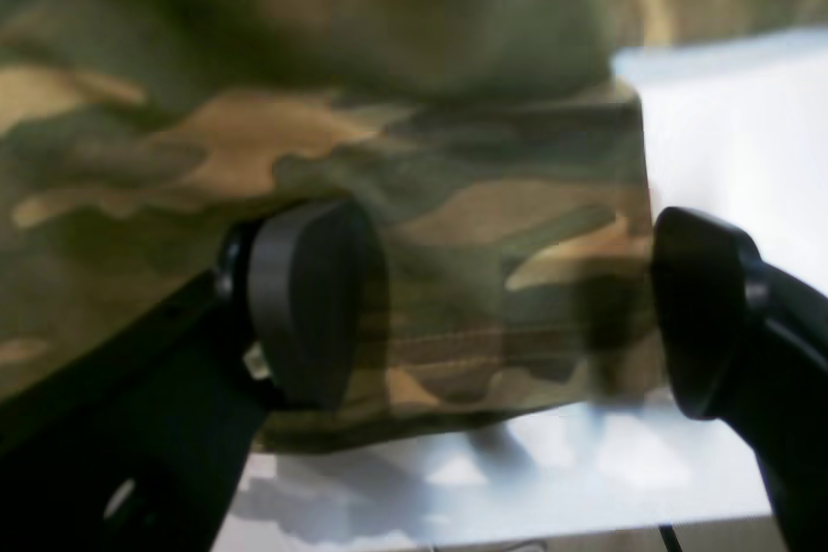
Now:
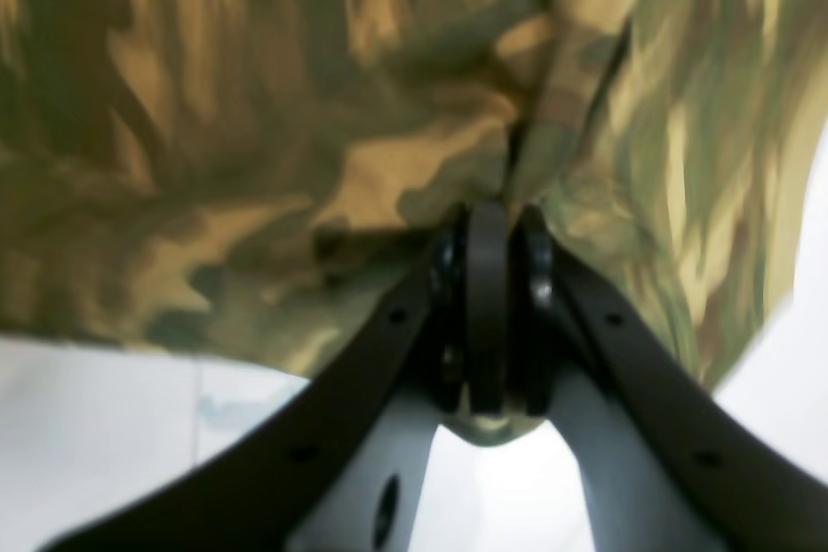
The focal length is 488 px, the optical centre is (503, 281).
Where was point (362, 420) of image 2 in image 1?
on the gripper
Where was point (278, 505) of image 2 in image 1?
on the gripper
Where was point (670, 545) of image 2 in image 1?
on the gripper
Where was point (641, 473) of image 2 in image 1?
on the gripper
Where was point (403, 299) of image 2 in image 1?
on the gripper
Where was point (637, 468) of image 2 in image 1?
on the gripper
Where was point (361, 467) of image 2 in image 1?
on the gripper
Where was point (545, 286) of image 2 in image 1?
moved
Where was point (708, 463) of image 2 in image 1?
on the gripper
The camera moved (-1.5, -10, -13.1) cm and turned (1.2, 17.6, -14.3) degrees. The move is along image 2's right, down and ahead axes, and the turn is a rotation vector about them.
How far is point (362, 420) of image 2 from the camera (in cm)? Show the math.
Same point in image 1: it moves with the camera, so can't triangulate
Depth ≈ 6.2 cm
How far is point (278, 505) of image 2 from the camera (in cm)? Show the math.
Same point in image 1: it moves with the camera, so can't triangulate
Depth ≈ 4.9 cm
